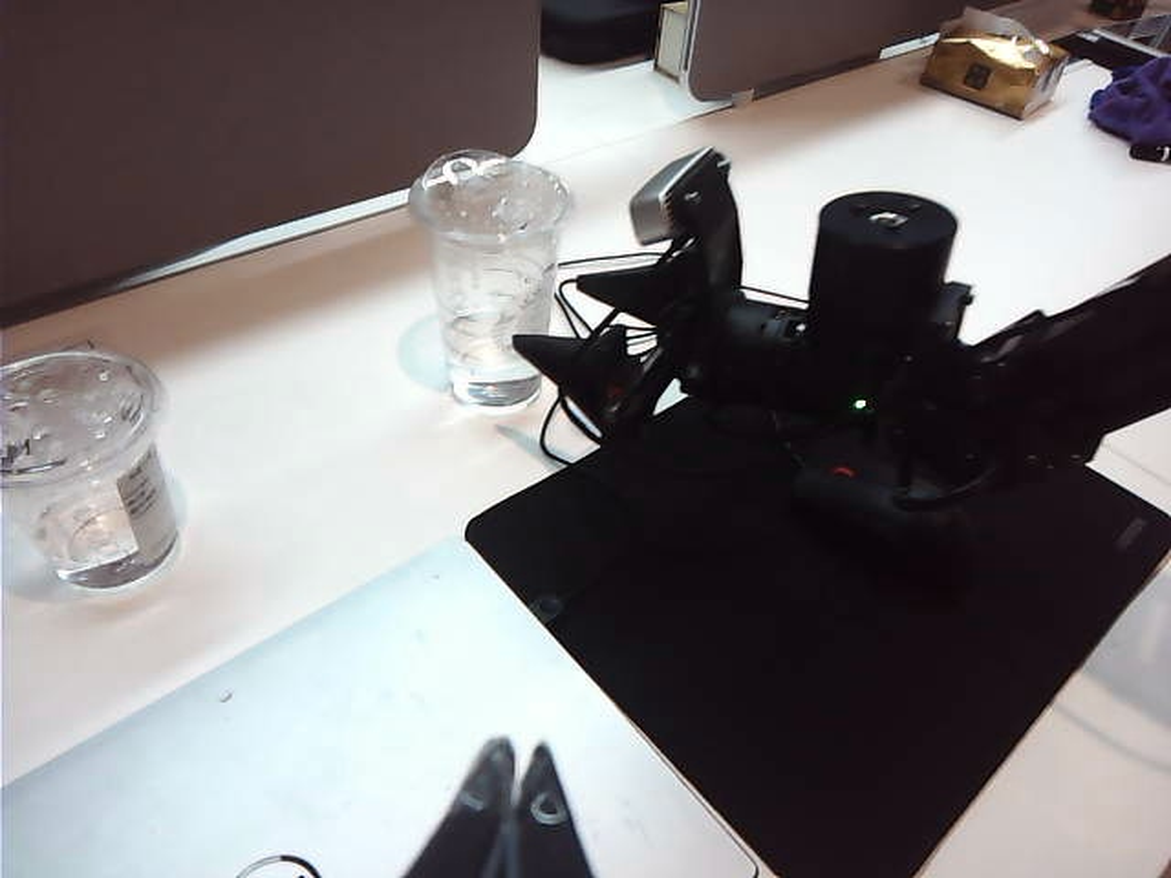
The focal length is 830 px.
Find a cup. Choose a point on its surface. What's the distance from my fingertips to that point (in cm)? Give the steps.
Where the fingertips would meet: pixel (519, 774), depth: about 9.5 cm
Cup: pixel (489, 275), depth: about 47.8 cm
Ahead = object depth - fingertip depth = 47.8 - 9.5 = 38.3 cm
Right of the fingertips: about -5.5 cm
Down from the fingertips: about -13.4 cm
Straight-line distance = sqrt(ahead^2 + right^2 + down^2) = sqrt(38.3^2 + (-5.5)^2 + (-13.4)^2) = 40.9 cm
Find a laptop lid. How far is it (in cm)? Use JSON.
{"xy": [332, 734], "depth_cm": 37.9}
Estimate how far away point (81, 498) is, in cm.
38.5
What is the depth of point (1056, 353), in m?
0.363
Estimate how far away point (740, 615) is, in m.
0.457
